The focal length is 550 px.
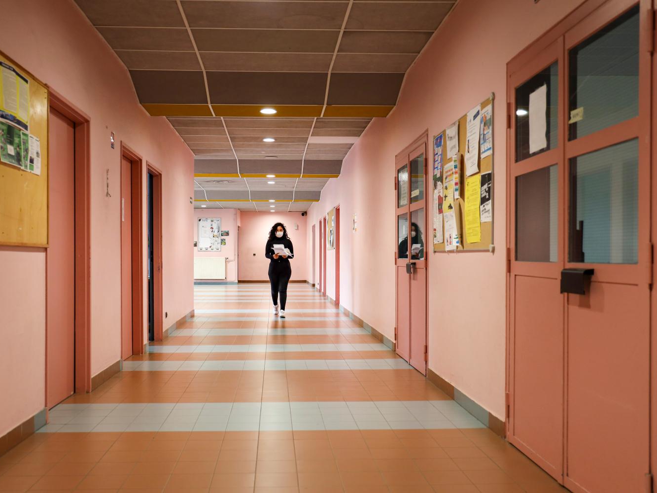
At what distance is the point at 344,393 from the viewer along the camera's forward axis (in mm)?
4459

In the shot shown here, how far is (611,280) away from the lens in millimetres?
2272

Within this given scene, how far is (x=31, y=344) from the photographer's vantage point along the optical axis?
3368 mm

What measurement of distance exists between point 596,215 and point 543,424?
112cm

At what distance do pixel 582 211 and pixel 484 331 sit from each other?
1.34 meters

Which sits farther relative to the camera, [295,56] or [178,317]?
[178,317]

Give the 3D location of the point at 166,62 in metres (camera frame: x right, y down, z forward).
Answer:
(-1.57, -1.79, 5.37)

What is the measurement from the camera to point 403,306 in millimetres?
5915

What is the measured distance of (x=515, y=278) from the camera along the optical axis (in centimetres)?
317

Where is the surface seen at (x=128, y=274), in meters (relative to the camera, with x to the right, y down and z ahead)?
(-2.15, 0.30, 5.95)

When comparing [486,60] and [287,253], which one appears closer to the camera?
[486,60]

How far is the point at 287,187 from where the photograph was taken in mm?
14825

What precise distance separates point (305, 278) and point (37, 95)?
20243mm

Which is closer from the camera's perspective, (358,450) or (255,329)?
(358,450)

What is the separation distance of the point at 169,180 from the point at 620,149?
6.47 metres

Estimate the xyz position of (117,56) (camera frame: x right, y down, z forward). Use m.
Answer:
(-1.99, -1.78, 5.18)

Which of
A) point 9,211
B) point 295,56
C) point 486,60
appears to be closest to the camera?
point 9,211

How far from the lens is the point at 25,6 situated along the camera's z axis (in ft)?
10.7

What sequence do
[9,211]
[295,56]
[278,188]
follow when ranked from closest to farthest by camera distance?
[9,211]
[295,56]
[278,188]

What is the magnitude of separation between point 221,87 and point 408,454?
4.22 metres

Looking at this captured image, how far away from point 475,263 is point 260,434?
181 cm

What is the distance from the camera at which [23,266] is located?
3274 millimetres

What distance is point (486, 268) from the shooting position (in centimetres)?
361
